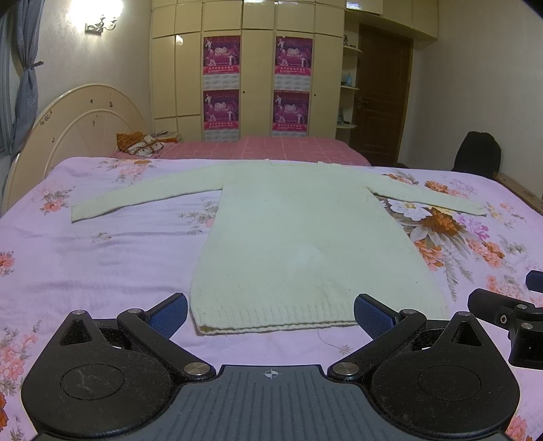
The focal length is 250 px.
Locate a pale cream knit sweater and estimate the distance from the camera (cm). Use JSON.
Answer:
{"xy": [292, 234], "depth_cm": 43.0}

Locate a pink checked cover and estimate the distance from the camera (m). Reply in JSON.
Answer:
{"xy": [265, 148], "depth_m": 1.892}

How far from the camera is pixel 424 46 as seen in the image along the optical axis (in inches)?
91.62

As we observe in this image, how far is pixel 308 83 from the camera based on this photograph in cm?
245.7

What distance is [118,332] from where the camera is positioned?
0.280 ft

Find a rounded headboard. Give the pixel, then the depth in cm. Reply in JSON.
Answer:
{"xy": [68, 129], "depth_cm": 110.7}

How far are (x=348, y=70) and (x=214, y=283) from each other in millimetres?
3485

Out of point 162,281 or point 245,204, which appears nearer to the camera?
point 162,281

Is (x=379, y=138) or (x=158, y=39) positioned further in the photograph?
(x=379, y=138)

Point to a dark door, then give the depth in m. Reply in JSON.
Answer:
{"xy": [380, 95], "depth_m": 2.948}

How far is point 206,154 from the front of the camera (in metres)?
1.919

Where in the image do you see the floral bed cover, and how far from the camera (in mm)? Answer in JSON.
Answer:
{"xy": [102, 258], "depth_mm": 362}

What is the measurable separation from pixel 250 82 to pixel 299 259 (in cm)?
268.7

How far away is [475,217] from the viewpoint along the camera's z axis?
52.5 centimetres

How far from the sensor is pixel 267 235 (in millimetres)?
425

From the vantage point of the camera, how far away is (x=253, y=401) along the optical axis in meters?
0.055

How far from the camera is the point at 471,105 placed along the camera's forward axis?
74.96 inches

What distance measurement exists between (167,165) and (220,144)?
1654 mm

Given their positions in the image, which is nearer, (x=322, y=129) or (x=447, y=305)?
(x=447, y=305)

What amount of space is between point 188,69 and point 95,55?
1247 millimetres

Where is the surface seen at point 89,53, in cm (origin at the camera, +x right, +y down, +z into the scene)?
(-130.4, -132.5, 112.1)

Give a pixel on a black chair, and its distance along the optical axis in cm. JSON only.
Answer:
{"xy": [479, 153], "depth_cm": 181.3}

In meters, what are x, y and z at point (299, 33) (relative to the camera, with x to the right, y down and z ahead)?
(0.313, -2.204, 2.101)
